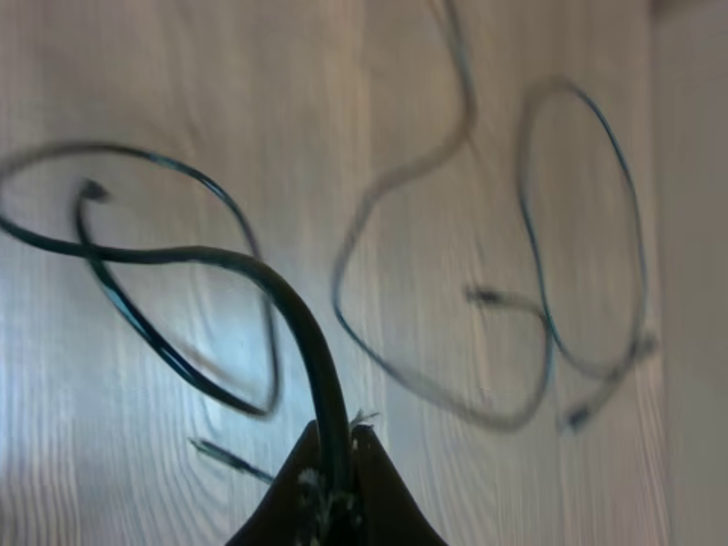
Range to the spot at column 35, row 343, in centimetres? The spot at column 35, row 343 sits about 38.8 centimetres away.
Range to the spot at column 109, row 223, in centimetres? The spot at column 109, row 223 sits about 40.5 centimetres away.
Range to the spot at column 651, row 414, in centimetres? The spot at column 651, row 414 sits about 63.1 centimetres away.
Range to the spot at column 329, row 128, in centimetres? The spot at column 329, row 128 sits about 47.1 centimetres away.
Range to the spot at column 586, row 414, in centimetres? The spot at column 586, row 414 sits about 59.3 centimetres away.
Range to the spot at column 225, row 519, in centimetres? The spot at column 225, row 519 sits about 44.5 centimetres away.
